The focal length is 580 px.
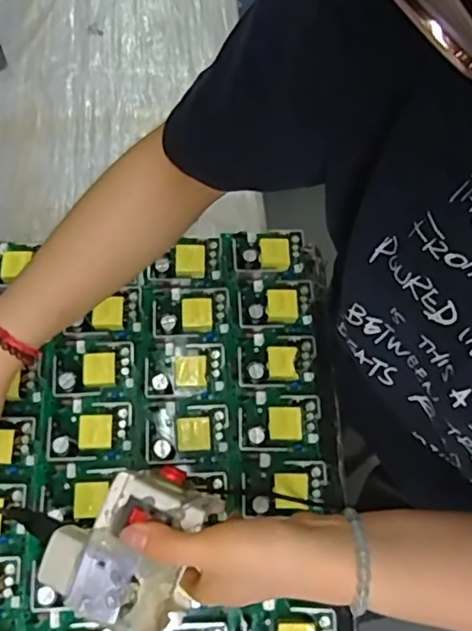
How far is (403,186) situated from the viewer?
31.7 cm

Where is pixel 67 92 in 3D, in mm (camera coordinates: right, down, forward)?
(-244, -322, 813)

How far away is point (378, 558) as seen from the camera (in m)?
0.347

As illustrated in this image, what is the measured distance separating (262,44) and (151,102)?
1.750ft

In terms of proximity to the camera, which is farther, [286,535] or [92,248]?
[92,248]

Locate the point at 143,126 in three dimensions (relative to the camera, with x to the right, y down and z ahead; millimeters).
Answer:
(-129, -264, 794)

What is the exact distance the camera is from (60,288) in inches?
16.27

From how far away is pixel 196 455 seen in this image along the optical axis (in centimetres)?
52.6

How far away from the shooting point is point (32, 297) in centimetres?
40.7

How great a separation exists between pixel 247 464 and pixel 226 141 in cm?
28.8

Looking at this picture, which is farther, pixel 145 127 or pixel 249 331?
pixel 145 127

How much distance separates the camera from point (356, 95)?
1.008ft

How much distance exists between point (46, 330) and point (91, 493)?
162 millimetres

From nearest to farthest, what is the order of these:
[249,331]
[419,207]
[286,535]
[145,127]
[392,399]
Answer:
[419,207], [286,535], [392,399], [249,331], [145,127]

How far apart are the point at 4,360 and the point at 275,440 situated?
0.808 feet

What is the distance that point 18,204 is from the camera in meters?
0.747

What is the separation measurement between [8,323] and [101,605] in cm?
19.5

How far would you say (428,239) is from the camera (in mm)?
308

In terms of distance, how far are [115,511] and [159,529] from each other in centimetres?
3.6

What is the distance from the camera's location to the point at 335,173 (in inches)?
14.15

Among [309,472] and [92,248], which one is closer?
[92,248]

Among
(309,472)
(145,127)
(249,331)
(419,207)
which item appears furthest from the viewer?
(145,127)

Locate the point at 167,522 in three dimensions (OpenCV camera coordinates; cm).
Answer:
(-4.2, 12.6, 35.7)
